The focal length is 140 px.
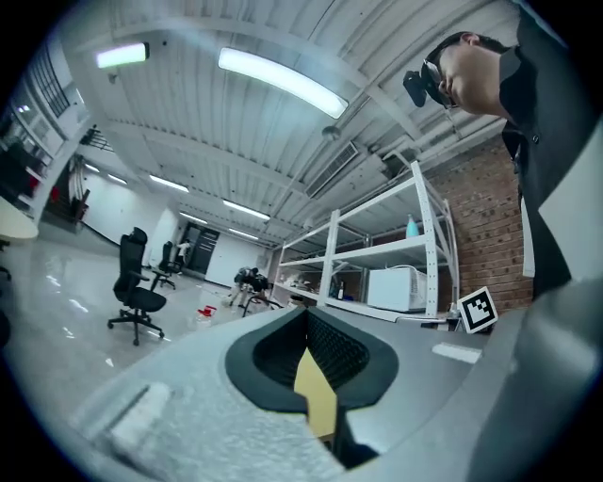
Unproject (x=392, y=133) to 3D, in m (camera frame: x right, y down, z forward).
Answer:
(1.047, -1.238, 1.300)

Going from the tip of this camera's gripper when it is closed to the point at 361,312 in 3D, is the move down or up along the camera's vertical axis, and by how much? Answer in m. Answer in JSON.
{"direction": "down", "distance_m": 0.442}

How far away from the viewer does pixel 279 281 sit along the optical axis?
2967 millimetres

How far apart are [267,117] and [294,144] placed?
519mm

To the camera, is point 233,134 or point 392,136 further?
point 233,134

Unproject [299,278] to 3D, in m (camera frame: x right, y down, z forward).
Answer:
(-0.095, 0.820, 2.801)

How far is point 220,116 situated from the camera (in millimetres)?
1415

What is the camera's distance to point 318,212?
3.390 metres

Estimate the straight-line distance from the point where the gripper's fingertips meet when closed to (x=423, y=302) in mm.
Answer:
948

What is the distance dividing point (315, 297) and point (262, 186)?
2455 mm

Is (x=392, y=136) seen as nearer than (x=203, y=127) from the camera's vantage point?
Yes

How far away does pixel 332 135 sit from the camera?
3.955 ft

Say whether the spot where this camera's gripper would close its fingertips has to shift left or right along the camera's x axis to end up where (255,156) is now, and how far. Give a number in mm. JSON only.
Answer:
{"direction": "left", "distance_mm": 799}

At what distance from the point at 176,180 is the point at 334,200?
167.37 inches

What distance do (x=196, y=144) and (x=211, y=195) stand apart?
197.3 centimetres

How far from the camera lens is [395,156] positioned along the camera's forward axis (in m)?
1.343

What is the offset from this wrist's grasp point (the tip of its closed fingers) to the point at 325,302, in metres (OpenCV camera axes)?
(0.192, 0.551, 1.133)

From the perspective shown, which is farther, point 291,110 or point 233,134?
point 233,134

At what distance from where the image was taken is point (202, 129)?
63.36 inches

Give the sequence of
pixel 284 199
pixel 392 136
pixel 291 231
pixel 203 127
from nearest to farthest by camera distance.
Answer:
pixel 392 136 < pixel 203 127 < pixel 284 199 < pixel 291 231

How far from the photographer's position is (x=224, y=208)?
4.159 metres

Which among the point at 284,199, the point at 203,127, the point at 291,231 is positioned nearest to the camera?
the point at 203,127

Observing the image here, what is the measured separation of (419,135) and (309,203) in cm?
239.7

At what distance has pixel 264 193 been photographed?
3.082 m

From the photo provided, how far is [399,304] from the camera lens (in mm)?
668

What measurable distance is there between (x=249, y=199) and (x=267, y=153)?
1.675m

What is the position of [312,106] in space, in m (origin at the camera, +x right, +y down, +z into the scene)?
(0.093, -1.441, 1.238)
